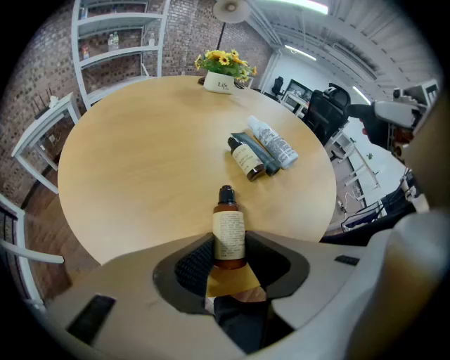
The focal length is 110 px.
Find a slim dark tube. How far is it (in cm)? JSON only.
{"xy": [272, 165], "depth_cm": 16.9}
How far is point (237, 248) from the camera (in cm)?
9.0
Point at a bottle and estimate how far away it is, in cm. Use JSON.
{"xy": [228, 229], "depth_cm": 9.7}
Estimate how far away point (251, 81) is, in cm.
257.3
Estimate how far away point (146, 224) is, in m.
0.096
